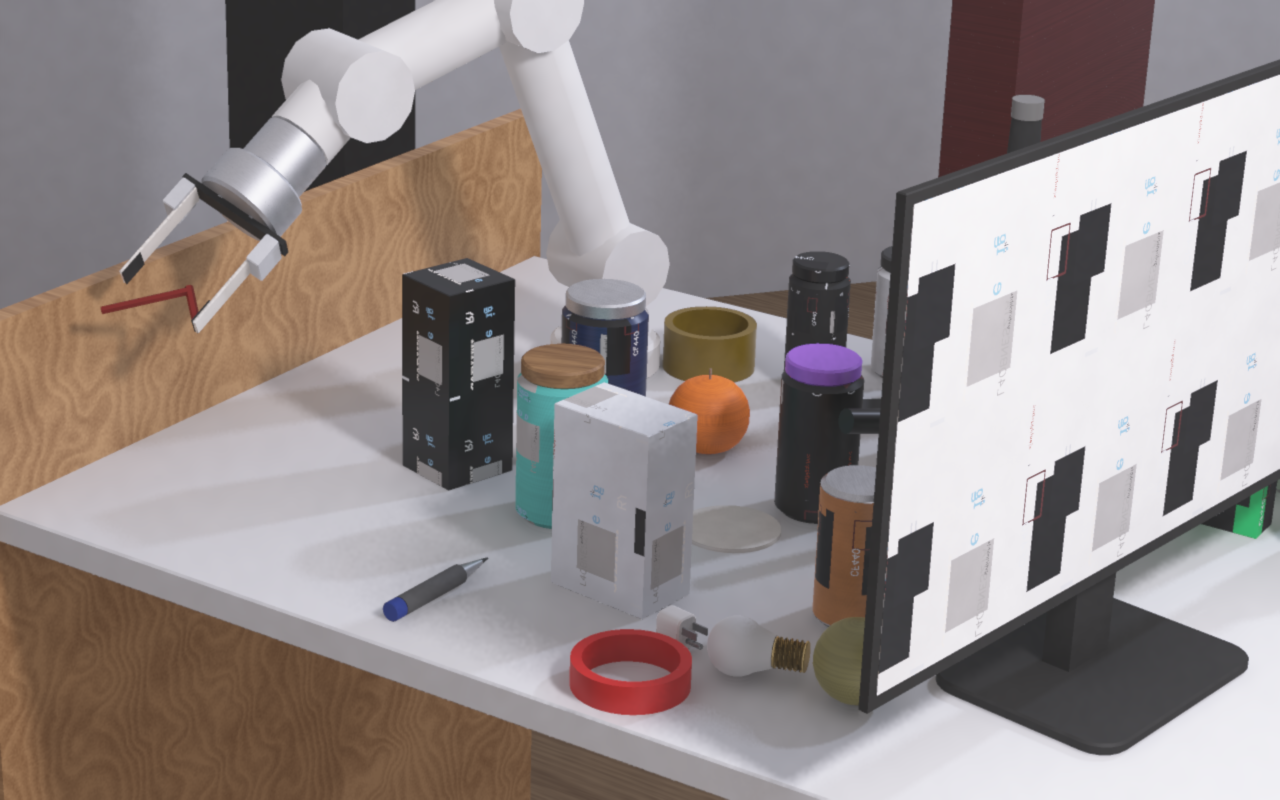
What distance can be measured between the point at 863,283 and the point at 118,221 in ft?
5.197

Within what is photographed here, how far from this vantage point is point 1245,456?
2122mm

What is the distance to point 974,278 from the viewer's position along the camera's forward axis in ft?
5.696

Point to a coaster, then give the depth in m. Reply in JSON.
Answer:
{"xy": [734, 529], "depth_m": 2.252}

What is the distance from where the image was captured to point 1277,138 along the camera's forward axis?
78.96 inches

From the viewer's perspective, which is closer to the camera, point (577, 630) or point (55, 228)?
point (577, 630)

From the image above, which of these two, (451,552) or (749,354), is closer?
(451,552)

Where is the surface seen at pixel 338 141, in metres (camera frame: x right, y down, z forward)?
(-0.267, -0.229, 2.305)

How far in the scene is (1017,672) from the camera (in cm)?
201.6

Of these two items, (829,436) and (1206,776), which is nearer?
(1206,776)

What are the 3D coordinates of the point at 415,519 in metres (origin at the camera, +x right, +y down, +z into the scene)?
(-0.195, 0.104, 2.260)

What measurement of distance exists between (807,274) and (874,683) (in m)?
0.778

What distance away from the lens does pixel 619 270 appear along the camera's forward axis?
2.511m

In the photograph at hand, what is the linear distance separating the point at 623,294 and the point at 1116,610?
557 mm

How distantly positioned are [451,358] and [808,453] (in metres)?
0.322

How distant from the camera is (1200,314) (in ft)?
6.538

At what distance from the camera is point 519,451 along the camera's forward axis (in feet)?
7.350

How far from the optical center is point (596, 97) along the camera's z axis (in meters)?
5.145
